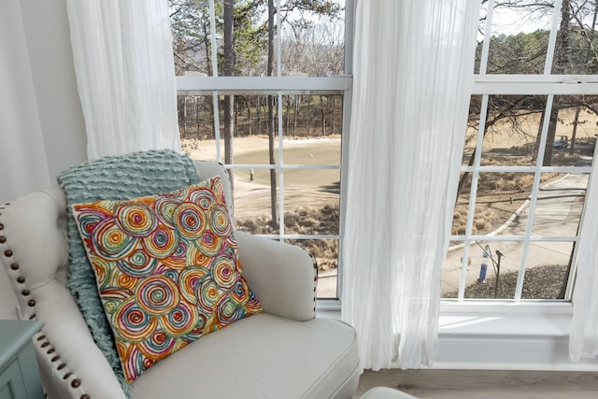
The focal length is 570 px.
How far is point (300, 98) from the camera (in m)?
2.122
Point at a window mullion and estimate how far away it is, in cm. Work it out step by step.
Pixel: (472, 195)
Edge pixels: (461, 300), (485, 94)
Size in the image = sqrt((485 - 461)**2 + (300 - 94)**2) = 207 px
Actual size ~ 75.9 cm
Depth = focal length * actual size / size in the image = 570 * 75.9 / 207 = 209.0 cm
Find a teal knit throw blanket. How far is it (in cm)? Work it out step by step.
Pixel: (114, 187)
Edge pixels: (95, 342), (135, 153)
Size in the image = sqrt((135 - 95)**2 + (342 - 153)**2) = 193 px
Actual size ~ 55.9 cm
Depth = focal length * actual size / size in the image = 570 * 55.9 / 193 = 165.1 cm
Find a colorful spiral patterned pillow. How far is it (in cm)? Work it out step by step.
Pixel: (165, 269)
Edge pixels: (160, 196), (169, 353)
Size in the image = sqrt((169 - 160)**2 + (353 - 196)**2) = 157 px
Actual size ~ 43.6 cm
Depth = focal length * actual size / size in the image = 570 * 43.6 / 157 = 158.3 cm
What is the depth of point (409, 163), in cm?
193.0
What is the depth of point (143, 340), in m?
1.515
